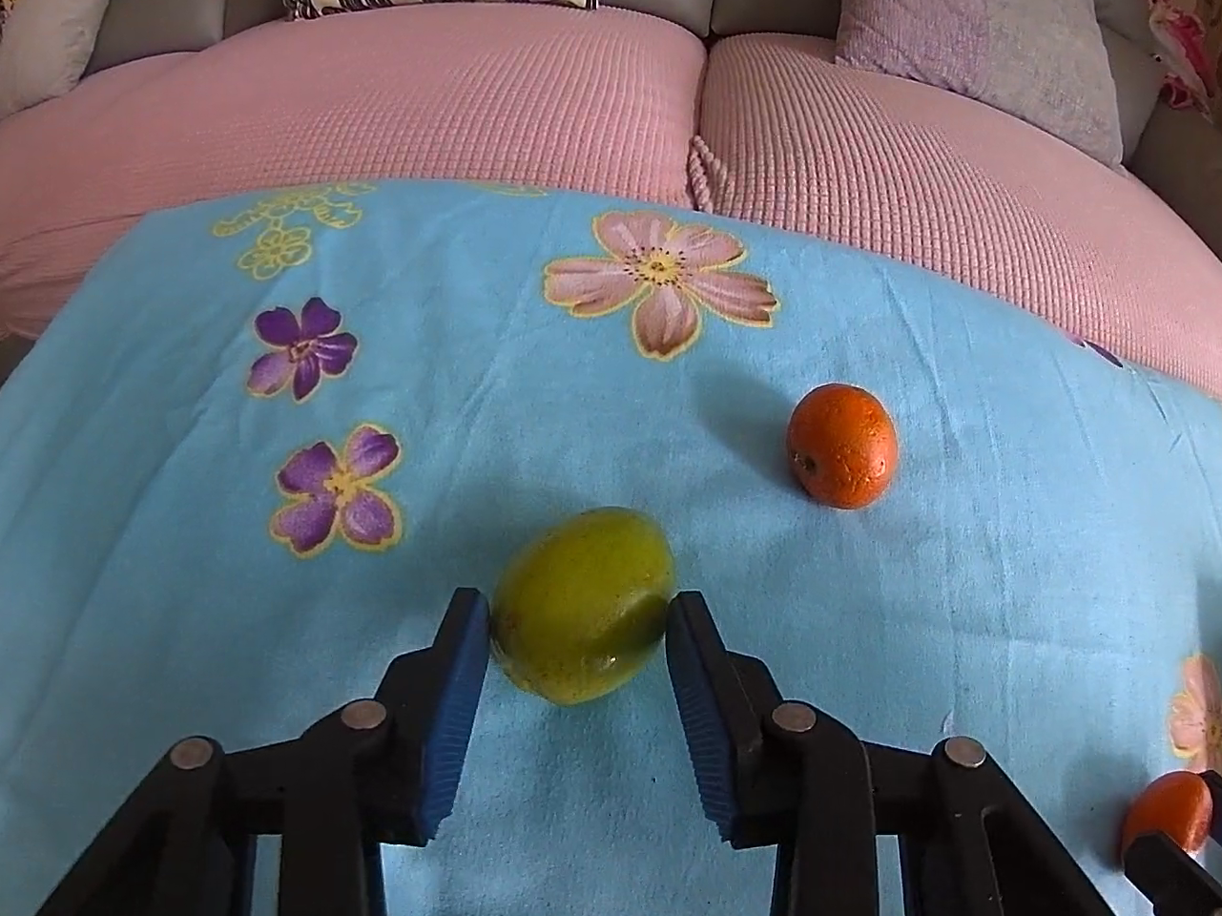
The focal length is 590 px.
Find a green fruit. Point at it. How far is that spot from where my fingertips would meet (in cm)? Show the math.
Where the fingertips would meet: pixel (570, 602), depth ~ 13.1 cm
Green fruit: pixel (583, 604), depth ~ 11.6 cm
Ahead = object depth - fingertip depth = 11.6 - 13.1 = -1.5 cm
Right of the fingertips ~ 0.3 cm
Down from the fingertips ~ -0.3 cm
Total distance = sqrt(ahead**2 + right**2 + down**2) = sqrt((-1.5)**2 + 0.3**2 + (-0.3)**2) = 1.6 cm
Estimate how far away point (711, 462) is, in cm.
17.2
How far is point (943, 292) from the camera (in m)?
0.23
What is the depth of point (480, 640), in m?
0.11
